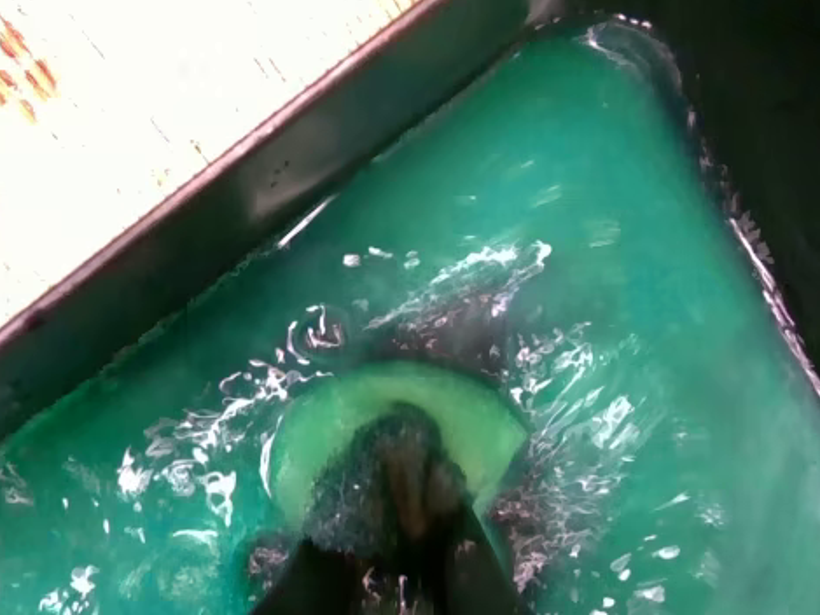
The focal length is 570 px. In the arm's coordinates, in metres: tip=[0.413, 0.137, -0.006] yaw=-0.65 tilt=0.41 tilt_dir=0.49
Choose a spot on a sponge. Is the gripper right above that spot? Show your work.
Sponge: at (474, 423)
Where the gripper would land: (392, 502)
Error right in the image: about 0.014 m
Error up in the image: about 0.013 m
Image right, in the arm's axes = (cos(yaw), sin(yaw)) = (cos(-0.65), sin(-0.65)) = (0.796, -0.605)
Image up, in the arm's axes = (-sin(yaw), cos(yaw)) = (0.605, 0.796)
Move = error right * image right + error up * image up = 0.014 * (0.796, -0.605) + 0.013 * (0.605, 0.796) = (0.019, 0.002) m
New position = tip + move = (0.413, 0.137) + (0.019, 0.002) = (0.432, 0.139) m
Distance to move = sqrt(0.019^2 + 0.002^2) = 0.019 m
Lined up (within 0.02 m)? 0.019 < 0.02, so yes
